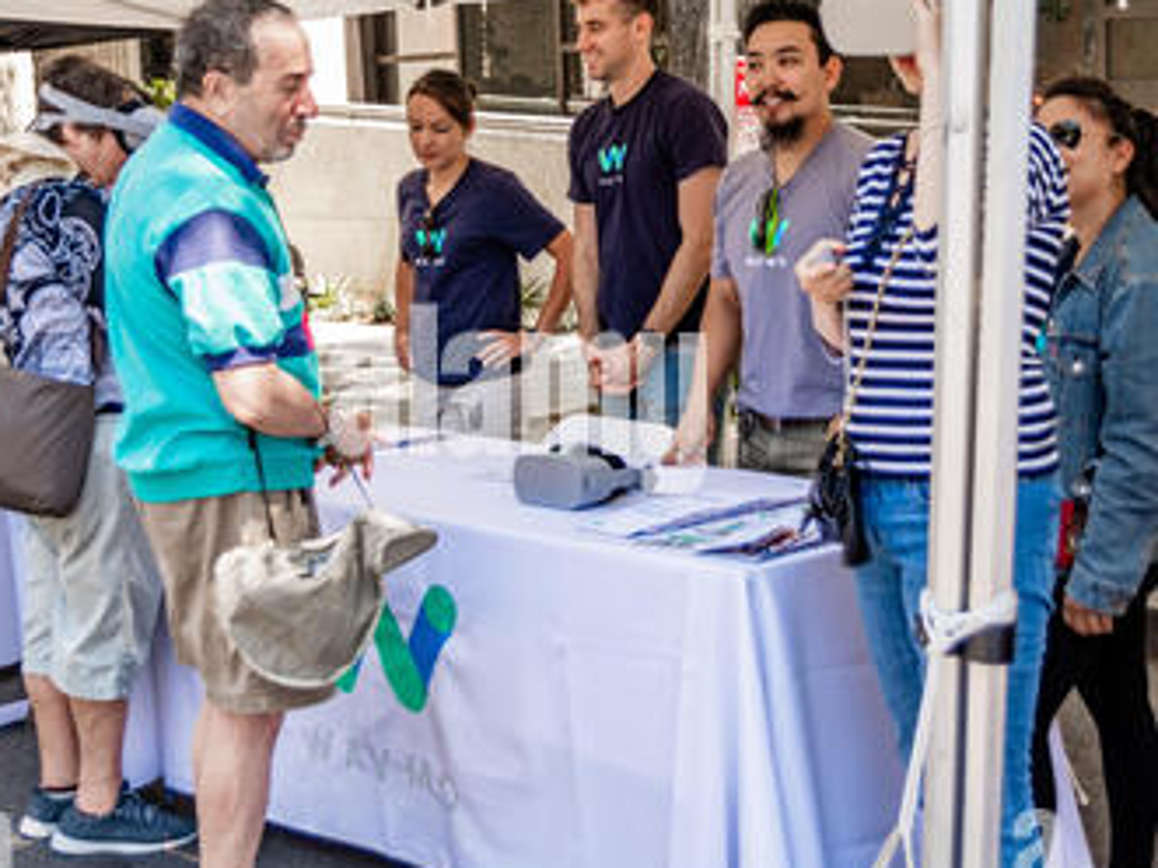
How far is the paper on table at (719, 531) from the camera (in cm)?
325.4
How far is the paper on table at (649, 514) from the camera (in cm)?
350.4
